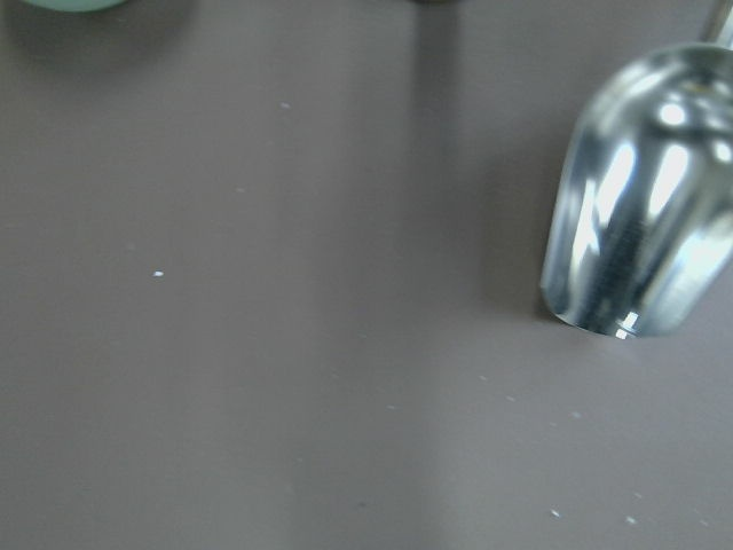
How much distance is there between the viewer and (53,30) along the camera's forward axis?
1.143 feet

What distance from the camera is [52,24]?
1.144 feet

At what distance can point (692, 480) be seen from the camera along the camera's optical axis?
28.8cm

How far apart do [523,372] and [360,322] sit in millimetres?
98

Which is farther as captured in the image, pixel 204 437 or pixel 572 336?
pixel 204 437

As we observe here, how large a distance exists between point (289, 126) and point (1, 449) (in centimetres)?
27.7

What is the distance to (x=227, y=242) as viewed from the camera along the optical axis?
0.326 m

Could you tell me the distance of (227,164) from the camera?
329 mm

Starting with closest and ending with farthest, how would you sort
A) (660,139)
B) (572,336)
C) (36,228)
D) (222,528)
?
(660,139), (572,336), (222,528), (36,228)

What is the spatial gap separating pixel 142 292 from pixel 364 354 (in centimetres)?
14.5

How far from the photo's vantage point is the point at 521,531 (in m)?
0.298

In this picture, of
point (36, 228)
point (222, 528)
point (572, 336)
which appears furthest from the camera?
point (36, 228)

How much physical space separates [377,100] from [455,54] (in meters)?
0.053

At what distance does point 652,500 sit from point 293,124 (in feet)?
0.976

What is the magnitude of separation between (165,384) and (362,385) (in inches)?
4.84

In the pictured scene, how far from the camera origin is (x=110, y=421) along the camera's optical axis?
33.1 centimetres

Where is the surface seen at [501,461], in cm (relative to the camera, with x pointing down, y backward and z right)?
(10.7, -30.1, 7.6)

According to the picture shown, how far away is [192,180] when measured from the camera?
331 millimetres

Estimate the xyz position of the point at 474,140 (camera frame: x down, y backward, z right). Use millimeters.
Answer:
(-78, -310, 63)

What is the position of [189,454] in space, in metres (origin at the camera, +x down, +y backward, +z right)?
(0.111, -0.324, -0.109)

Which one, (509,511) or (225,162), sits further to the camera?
(225,162)

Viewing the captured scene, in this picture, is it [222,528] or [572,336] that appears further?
[222,528]

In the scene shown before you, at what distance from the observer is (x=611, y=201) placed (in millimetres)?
277
